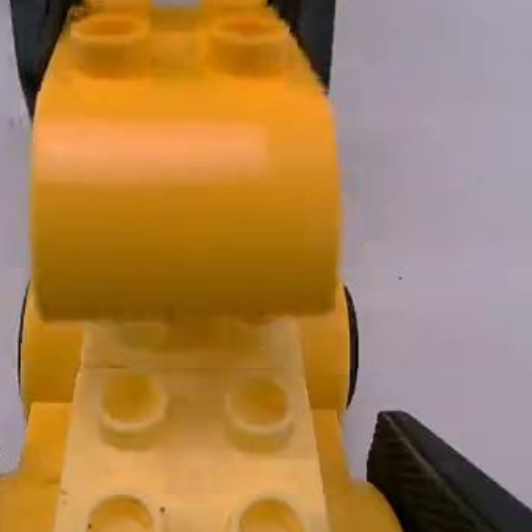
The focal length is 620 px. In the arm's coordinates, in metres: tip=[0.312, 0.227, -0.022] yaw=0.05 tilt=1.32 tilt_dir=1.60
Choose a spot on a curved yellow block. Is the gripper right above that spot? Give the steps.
Curved yellow block: at (184, 203)
Going straight down, the gripper lands at: (190, 450)
Gap right in the image ≈ -0.003 m
Gap up in the image ≈ -0.003 m
Image right, in the arm's axes = (cos(yaw), sin(yaw)) = (cos(0.05), sin(0.05)) = (0.999, 0.050)
Image up, in the arm's axes = (-sin(yaw), cos(yaw)) = (-0.050, 0.999)
Move = gap right × image right + gap up × image up = -0.003 × (0.999, 0.050) + (-0.003) × (-0.050, 0.999) = (-0.003, -0.003) m
Target = tip + move = (0.312, 0.227) + (-0.003, -0.003) = (0.309, 0.224) m
Distance to move = √((-0.003)² + (-0.003)²) = 0.004 m
Lined up (within 0.02 m)? 0.004 < 0.02, so yes
